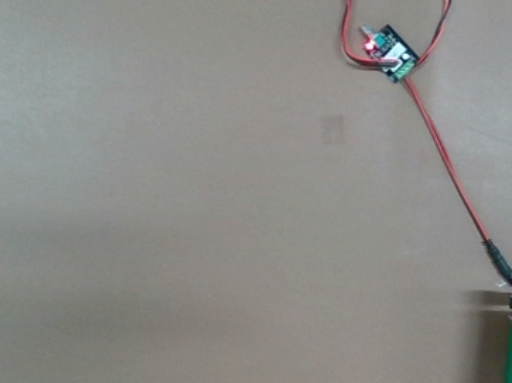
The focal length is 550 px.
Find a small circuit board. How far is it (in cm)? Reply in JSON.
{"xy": [384, 44], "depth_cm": 54.7}
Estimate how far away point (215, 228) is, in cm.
57.2
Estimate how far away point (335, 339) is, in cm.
59.2
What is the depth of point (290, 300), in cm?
58.5
